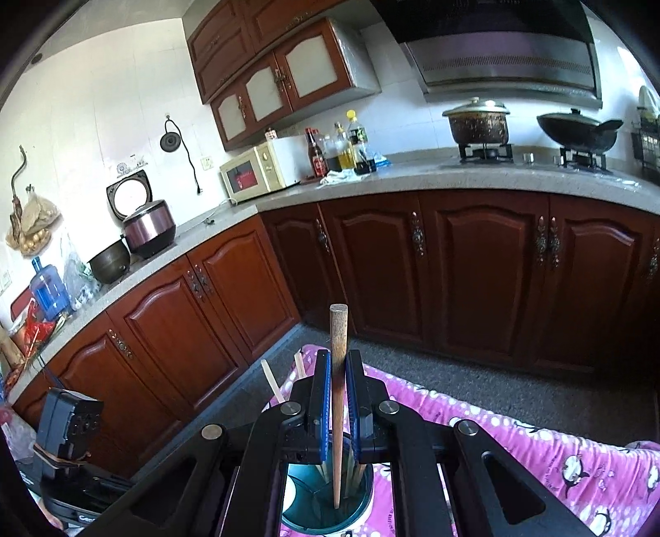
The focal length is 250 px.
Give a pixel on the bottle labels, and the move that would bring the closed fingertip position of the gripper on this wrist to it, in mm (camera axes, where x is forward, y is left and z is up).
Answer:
[316, 161], offset (1013, 79, 688)

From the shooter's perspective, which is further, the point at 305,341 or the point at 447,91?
the point at 305,341

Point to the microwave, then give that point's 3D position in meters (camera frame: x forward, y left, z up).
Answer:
[247, 179], at (1.350, 0.507, 0.678)

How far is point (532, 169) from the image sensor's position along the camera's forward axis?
0.458 meters

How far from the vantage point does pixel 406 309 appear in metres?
0.992

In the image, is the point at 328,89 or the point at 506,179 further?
the point at 328,89

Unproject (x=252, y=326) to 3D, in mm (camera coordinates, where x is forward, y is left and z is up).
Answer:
(1259, 410, -173)

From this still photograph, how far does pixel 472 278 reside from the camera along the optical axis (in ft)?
2.427

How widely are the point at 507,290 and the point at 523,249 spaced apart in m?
0.152

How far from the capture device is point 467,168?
1.923ft

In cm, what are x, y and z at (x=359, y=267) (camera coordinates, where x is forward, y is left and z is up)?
(101.3, -10.9, 10.5)

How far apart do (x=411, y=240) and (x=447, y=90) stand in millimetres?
774

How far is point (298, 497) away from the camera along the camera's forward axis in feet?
0.746

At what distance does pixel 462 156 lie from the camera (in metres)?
0.764

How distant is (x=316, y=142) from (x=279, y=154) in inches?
8.87

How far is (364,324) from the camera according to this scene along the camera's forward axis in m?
1.196

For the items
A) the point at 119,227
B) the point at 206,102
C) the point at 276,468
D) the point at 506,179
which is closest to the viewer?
the point at 276,468

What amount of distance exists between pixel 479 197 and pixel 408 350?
781mm

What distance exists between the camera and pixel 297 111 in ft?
3.494
